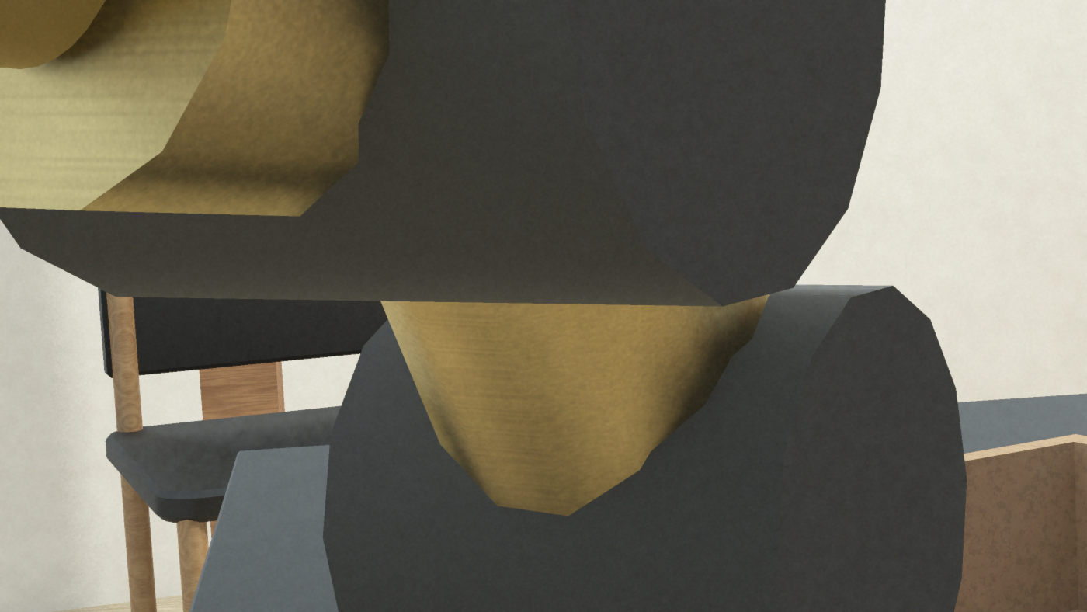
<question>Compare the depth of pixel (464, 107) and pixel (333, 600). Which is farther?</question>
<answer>pixel (333, 600)</answer>
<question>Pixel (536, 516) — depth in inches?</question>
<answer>approximately 18.8 inches</answer>
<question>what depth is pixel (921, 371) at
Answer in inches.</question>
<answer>approximately 20.1 inches</answer>
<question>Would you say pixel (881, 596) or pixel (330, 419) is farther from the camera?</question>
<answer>pixel (330, 419)</answer>
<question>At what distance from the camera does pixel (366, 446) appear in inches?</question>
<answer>approximately 19.7 inches</answer>
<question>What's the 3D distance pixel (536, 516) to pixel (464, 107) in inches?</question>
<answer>approximately 7.8 inches</answer>
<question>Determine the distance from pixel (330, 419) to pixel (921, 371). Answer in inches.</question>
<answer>approximately 78.1 inches</answer>
